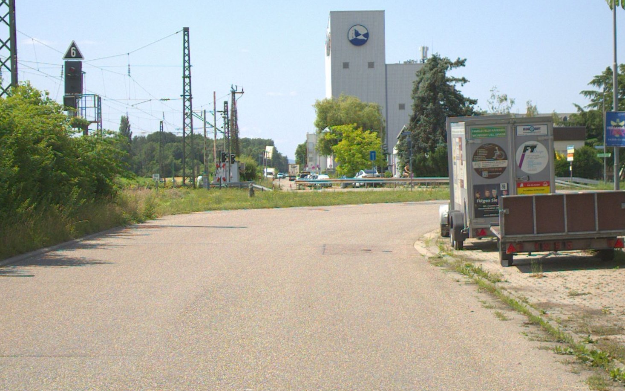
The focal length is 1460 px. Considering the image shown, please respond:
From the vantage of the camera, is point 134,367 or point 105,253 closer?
point 134,367

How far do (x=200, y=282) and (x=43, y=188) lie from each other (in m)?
12.0

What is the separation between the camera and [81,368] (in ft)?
35.9

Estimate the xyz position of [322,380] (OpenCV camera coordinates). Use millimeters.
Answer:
(72, 1311, 10444)

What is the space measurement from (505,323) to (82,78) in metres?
43.6

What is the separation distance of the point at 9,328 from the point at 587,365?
17.7 feet

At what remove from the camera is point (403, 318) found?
14806 mm

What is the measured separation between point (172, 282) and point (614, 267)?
20.8 ft

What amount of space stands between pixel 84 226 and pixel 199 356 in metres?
19.1

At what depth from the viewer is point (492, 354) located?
12.0 m

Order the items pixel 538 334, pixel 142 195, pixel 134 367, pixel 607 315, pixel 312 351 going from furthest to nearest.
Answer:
pixel 142 195
pixel 607 315
pixel 538 334
pixel 312 351
pixel 134 367

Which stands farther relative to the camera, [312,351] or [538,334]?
[538,334]

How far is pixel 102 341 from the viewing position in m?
12.6

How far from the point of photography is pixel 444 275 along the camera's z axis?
2061cm

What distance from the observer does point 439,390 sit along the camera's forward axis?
9.99m

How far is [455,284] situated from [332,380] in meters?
8.77

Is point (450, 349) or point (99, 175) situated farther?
point (99, 175)

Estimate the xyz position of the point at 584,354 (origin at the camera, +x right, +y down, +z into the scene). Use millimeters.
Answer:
(2253, 1311, 12065)

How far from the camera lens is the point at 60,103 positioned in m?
34.4

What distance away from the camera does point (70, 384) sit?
10167mm

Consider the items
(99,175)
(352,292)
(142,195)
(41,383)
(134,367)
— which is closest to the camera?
(41,383)

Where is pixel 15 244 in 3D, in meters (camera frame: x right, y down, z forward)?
(-4.84, 0.80, 23.83)

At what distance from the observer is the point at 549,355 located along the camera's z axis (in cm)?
1198
